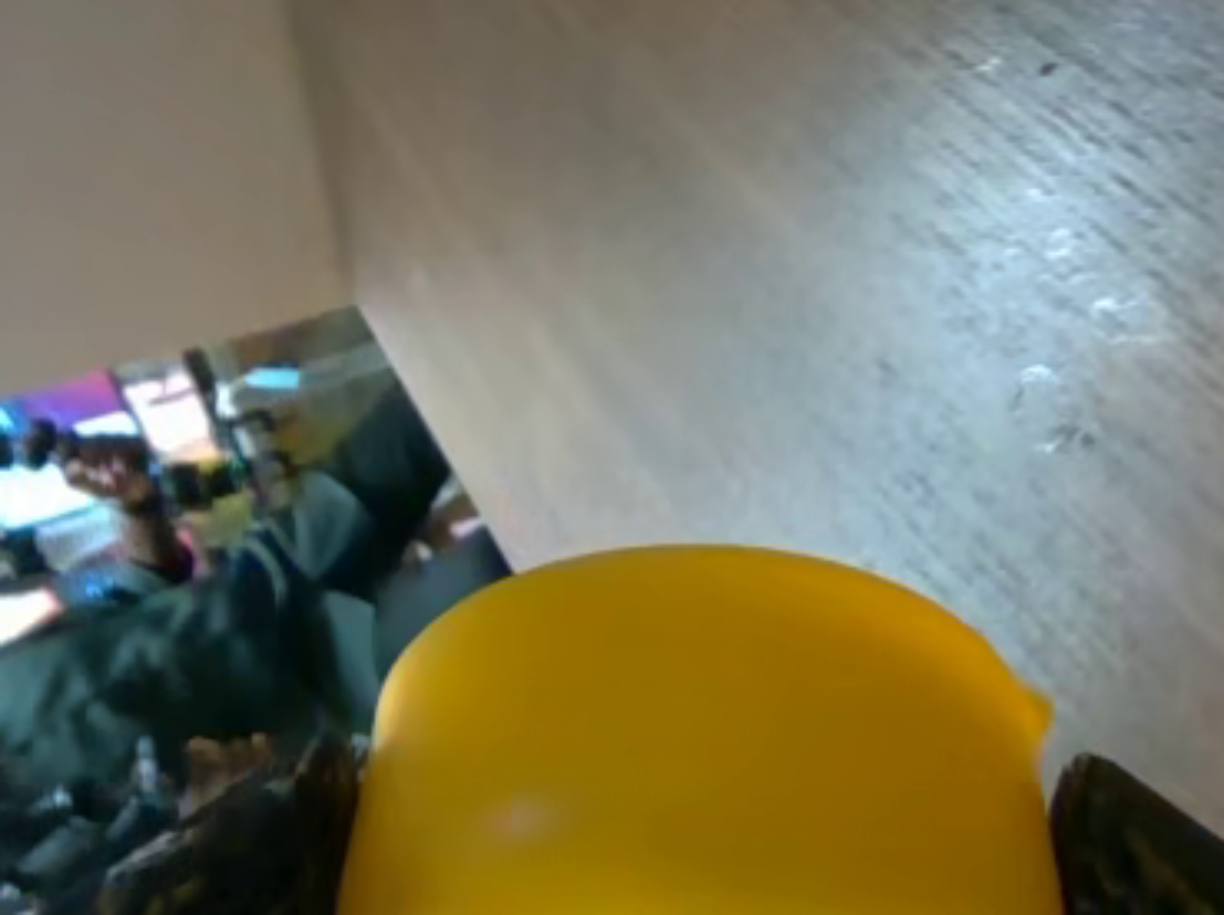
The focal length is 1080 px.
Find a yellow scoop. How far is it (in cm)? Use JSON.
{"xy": [704, 820], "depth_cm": 7.6}
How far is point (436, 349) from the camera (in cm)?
53.2
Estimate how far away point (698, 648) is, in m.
0.08
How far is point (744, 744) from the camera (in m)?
0.08
